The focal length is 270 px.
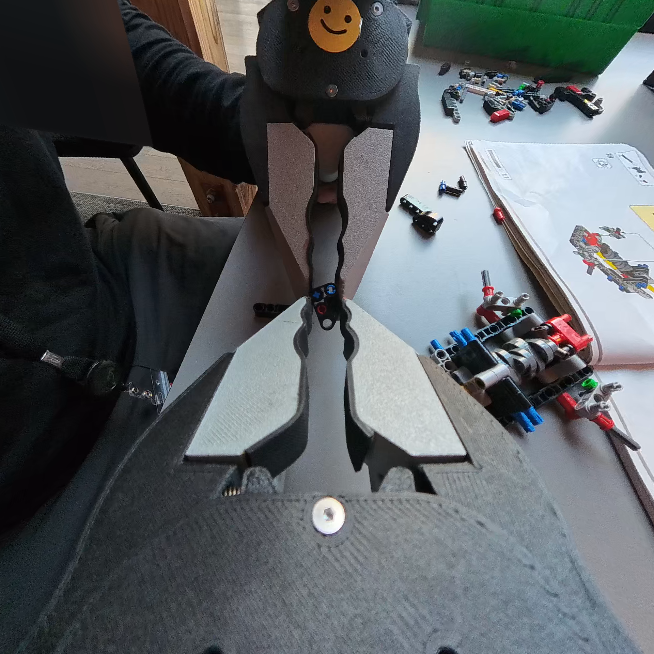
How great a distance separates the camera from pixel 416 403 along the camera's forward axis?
0.077m

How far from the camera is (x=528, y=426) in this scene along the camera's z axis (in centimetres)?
13.4

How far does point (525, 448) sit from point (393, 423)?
139mm

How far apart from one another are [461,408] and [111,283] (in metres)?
0.343

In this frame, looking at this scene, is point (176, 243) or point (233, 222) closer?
point (176, 243)

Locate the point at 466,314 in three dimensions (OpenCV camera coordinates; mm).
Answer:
(102, -9, 201)

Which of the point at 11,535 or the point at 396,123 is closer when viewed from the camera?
the point at 396,123

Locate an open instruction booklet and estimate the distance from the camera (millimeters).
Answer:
(566, 212), 248 millimeters

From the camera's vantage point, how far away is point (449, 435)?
2.71 inches

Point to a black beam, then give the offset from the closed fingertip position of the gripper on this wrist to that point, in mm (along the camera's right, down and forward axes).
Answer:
(269, 308), offset (-40, 1, 37)

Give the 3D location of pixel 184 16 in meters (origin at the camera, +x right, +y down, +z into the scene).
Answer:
(-0.326, -0.712, 0.629)

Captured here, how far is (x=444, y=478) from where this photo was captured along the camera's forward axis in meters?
0.060

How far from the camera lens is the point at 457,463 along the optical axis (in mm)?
63

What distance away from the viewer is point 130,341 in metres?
0.291

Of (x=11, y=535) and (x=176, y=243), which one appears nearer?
(x=11, y=535)

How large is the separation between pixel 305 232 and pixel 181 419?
4.31 inches

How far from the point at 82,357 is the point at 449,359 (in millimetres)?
269

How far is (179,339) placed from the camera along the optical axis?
1.076 ft

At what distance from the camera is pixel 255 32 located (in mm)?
2287

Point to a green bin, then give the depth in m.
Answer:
(530, 32), 0.382 m
